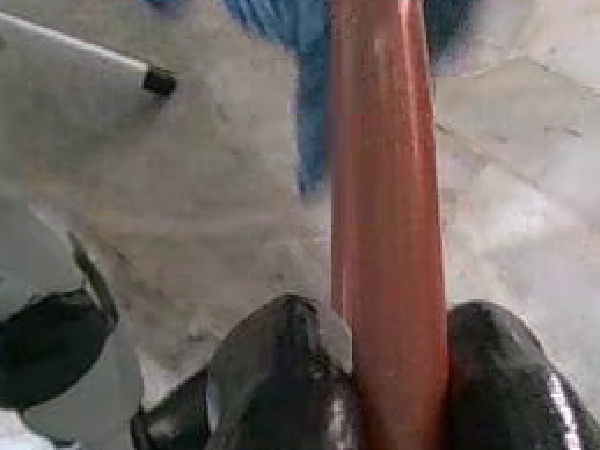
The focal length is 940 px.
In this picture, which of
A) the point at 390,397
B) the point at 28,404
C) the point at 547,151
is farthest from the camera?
the point at 547,151

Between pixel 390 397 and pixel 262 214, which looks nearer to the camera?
pixel 390 397

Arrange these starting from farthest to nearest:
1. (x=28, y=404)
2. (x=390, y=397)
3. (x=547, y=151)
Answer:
(x=547, y=151), (x=28, y=404), (x=390, y=397)

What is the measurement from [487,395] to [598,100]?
33.51 inches

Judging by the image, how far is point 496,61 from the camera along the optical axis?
2.980 ft

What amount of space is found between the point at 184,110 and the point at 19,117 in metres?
0.17

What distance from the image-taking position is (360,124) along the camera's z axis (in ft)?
0.33

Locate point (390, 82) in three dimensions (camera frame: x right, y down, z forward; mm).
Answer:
(10, -15, 103)

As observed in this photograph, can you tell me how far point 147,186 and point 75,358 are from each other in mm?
425

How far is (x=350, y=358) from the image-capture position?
3.17 inches

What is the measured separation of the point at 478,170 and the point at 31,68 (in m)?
0.47

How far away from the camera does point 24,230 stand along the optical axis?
0.46 meters

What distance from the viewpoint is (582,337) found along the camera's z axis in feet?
2.59

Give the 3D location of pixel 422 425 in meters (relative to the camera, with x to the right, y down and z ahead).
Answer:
(0.010, 0.016, 0.075)

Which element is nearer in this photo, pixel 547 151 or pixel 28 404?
pixel 28 404

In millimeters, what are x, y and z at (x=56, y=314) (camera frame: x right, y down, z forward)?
(-126, 47, 492)

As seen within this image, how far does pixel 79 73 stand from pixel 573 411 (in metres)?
0.96

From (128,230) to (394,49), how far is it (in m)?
0.82

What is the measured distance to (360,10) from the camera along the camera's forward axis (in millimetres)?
108

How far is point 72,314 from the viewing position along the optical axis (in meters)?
0.50

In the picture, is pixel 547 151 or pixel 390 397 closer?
pixel 390 397

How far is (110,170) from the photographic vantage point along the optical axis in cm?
93.1

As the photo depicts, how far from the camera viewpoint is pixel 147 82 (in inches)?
36.80
